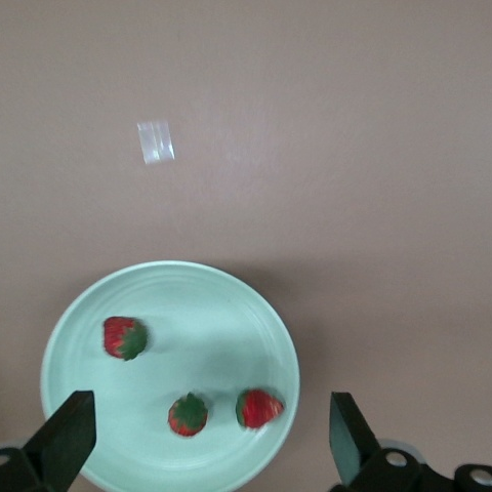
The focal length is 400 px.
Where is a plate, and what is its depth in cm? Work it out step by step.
Pixel: (205, 313)
Edge pixels: (41, 376), (299, 376)
Size in pixels = 299 - 41 = 258 px
Actual size ≈ 19.9 cm
Distance from the camera = focal length * actual size / size in pixels = 400 * 19.9 / 258 = 30.9 cm
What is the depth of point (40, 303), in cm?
32.3
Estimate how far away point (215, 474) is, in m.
0.33
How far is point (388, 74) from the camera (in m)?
0.32
